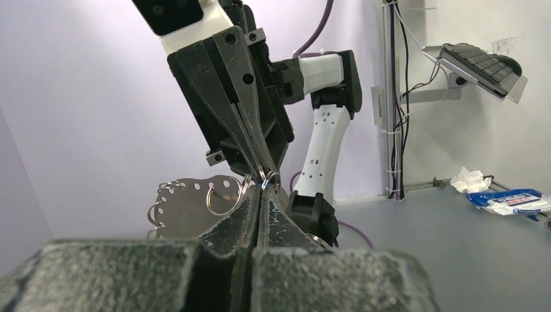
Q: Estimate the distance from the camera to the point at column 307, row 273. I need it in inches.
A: 1.3 in
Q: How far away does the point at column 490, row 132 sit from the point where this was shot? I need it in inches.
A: 34.7 in
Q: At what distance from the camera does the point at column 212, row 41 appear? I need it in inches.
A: 7.8 in
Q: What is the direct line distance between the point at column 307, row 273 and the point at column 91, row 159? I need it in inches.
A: 35.3 in
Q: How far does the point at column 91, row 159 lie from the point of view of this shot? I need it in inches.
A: 30.3 in
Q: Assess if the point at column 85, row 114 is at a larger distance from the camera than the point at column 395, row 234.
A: yes
